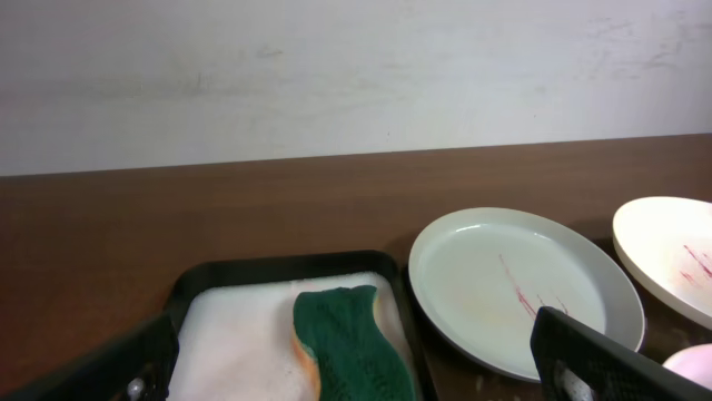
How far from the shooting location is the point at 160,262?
378 mm

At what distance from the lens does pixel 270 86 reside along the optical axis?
56.1 cm

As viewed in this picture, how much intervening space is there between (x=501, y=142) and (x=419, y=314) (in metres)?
0.462

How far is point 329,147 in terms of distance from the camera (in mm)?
625

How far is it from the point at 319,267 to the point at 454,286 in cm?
12.3

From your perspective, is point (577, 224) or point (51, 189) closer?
point (577, 224)

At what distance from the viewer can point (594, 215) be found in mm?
453

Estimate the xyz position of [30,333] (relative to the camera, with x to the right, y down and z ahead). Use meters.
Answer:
(-0.273, 0.110, 0.299)

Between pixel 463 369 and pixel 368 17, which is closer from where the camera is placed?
pixel 463 369

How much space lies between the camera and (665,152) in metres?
0.624

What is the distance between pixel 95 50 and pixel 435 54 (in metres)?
0.498

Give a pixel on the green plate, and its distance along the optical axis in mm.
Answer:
[523,291], 324 mm

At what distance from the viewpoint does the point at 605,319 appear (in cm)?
29.4

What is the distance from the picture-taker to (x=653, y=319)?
0.996 feet

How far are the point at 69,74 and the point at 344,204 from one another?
1.443 ft

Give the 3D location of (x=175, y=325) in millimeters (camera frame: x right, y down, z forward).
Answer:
(-142, 97, 281)

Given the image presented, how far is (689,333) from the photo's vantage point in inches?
11.44

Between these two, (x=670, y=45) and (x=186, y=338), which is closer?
(x=186, y=338)
